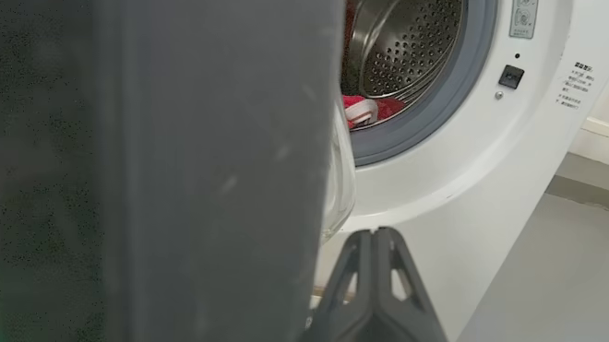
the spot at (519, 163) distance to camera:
44.5 cm
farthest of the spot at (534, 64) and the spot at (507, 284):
the spot at (507, 284)
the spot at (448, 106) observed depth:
43.9 cm
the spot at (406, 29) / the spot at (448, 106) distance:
28.9 cm
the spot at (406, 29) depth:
68.3 cm
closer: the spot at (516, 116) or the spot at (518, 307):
the spot at (516, 116)
